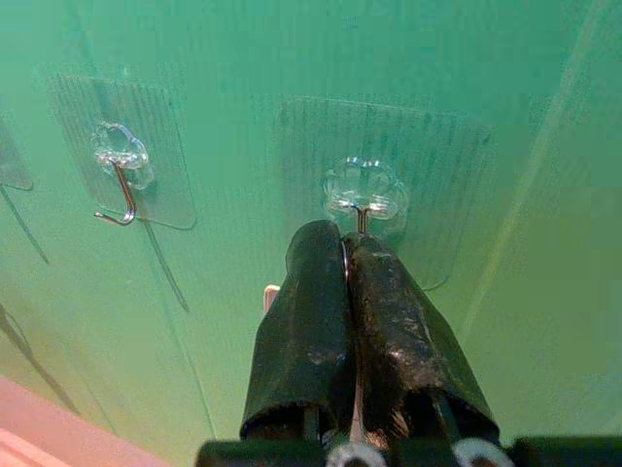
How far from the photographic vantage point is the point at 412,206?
11.5 centimetres

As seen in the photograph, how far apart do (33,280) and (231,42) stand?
0.741ft

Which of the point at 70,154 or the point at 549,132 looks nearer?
the point at 549,132

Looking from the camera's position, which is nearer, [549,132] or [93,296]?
[549,132]

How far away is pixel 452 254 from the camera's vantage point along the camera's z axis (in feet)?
0.390

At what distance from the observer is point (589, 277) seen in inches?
4.22

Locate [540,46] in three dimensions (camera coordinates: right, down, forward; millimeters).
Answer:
(48, -38, 82)

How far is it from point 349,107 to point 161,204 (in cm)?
9.2

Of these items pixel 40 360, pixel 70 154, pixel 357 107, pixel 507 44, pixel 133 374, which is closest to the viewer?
pixel 507 44

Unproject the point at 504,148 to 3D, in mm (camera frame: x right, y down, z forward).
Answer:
(48, -20, 96)

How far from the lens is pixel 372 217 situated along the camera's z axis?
0.396 ft

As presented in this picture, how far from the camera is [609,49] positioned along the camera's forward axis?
7.8cm

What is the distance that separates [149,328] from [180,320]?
0.105 ft

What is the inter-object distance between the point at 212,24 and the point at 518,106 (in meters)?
0.081

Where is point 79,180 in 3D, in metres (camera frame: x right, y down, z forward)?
(-0.100, -0.021, 0.170)

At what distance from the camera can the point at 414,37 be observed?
3.52 inches

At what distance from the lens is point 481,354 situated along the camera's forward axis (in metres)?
0.138

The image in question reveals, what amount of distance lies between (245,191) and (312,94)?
45 millimetres

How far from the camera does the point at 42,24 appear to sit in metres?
0.128

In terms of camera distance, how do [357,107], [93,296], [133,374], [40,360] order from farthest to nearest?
[40,360]
[133,374]
[93,296]
[357,107]

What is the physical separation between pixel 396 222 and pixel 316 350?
0.222 ft

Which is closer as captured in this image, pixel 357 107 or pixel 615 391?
pixel 357 107

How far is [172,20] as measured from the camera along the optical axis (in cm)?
11.0
